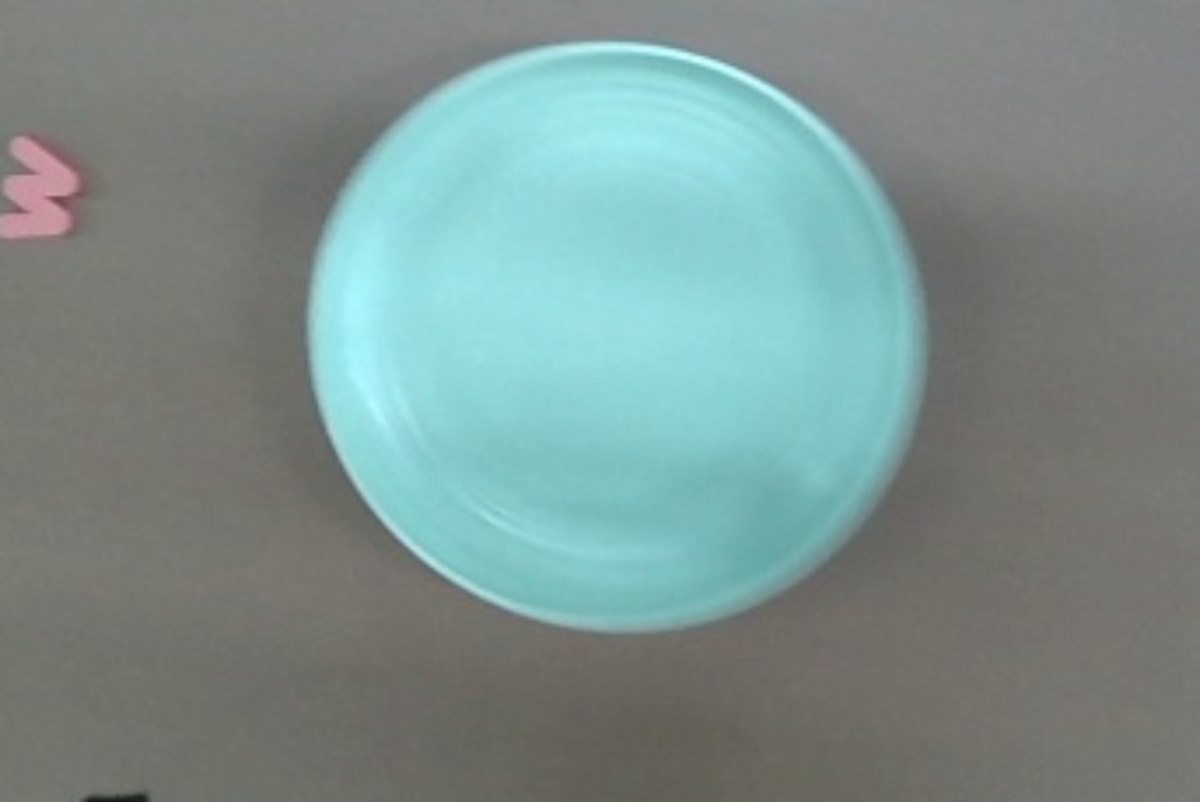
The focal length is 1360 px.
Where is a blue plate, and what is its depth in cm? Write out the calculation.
Location: (620, 327)
Edge pixels: (309, 336), (925, 336)
Apparent size = 925 - 309 = 616 px
True size ≈ 20.4 cm
Distance from the camera = focal length * true size / apparent size = 1360 * 20.4 / 616 = 45.0 cm
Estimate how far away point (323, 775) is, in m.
0.519
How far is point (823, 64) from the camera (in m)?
0.449
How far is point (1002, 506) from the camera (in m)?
0.485
